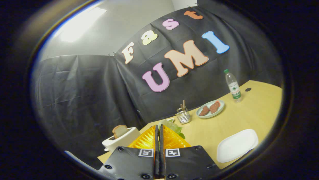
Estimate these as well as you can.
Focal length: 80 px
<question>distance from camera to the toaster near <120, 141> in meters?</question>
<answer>~0.275 m</answer>
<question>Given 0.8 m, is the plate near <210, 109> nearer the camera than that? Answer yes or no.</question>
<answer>yes</answer>
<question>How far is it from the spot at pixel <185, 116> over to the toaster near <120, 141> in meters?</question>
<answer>~0.460 m</answer>
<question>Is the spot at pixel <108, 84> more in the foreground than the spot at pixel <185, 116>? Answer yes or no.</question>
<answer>no</answer>
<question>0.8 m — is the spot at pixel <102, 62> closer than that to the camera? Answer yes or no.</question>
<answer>no</answer>
